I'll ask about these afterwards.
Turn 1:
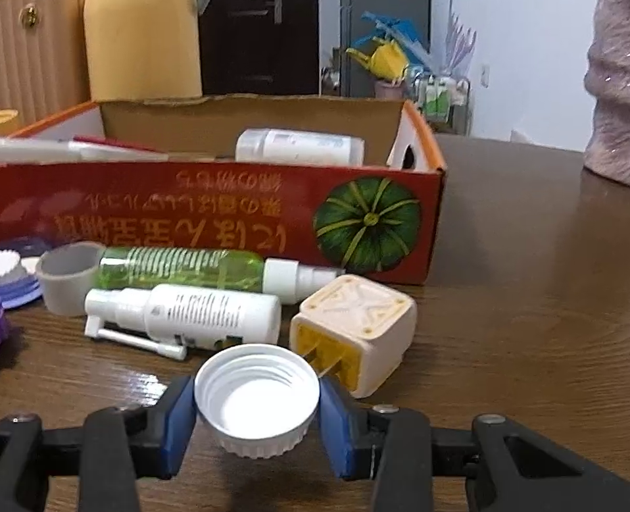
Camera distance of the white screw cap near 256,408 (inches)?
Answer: roughly 5.3 in
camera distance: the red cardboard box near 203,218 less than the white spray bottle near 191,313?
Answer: no
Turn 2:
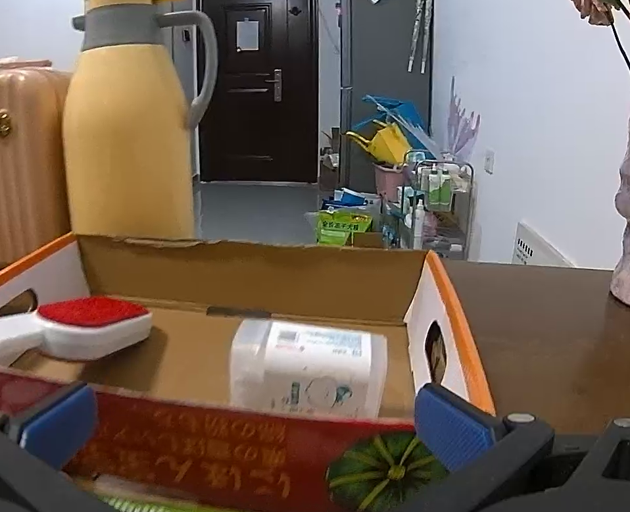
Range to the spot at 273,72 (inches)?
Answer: roughly 173.1 in
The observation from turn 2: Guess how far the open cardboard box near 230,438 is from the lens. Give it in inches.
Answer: roughly 7.8 in
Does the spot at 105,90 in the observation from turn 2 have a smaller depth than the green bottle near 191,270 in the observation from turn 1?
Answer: no
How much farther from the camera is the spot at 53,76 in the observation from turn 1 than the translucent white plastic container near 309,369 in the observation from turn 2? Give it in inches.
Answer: 9.8 in
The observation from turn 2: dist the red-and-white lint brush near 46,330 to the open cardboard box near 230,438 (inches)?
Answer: roughly 5.6 in
